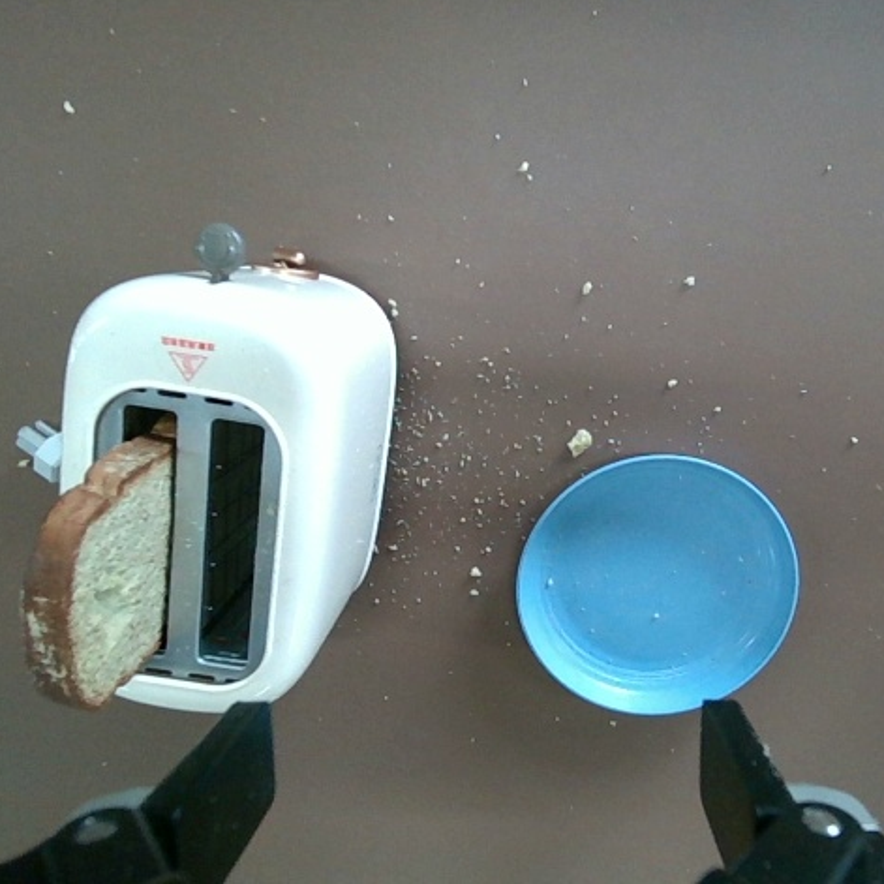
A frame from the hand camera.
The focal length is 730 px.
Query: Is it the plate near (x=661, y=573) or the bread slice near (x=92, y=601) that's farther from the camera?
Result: the plate
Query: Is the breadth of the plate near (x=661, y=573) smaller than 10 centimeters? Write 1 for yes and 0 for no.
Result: 0
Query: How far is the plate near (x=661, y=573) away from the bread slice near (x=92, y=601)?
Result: ~35.6 centimeters
